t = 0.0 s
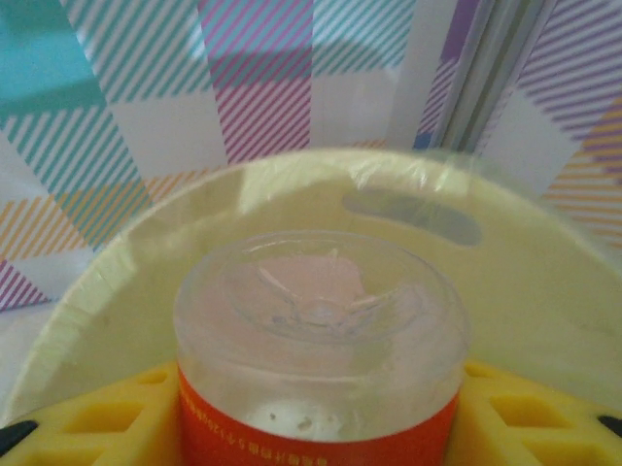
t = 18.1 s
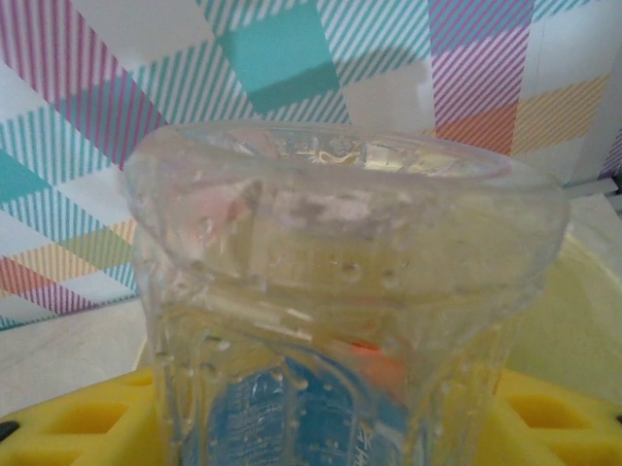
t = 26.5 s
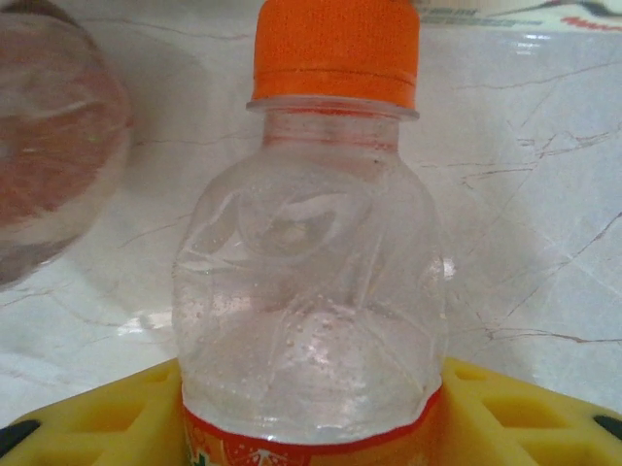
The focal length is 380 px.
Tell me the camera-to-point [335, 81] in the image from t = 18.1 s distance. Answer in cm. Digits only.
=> 36.3
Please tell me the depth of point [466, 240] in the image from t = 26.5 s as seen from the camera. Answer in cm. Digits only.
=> 11.1
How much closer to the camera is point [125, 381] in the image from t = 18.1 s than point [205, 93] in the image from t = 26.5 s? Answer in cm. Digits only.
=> 2.4
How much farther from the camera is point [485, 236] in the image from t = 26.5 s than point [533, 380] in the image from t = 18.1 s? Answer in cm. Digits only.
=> 3.4
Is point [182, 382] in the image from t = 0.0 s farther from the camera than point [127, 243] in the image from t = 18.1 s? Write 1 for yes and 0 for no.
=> 0
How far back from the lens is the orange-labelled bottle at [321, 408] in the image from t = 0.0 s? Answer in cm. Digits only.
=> 5.8
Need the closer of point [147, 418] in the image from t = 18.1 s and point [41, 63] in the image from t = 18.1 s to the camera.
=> point [147, 418] in the image from t = 18.1 s
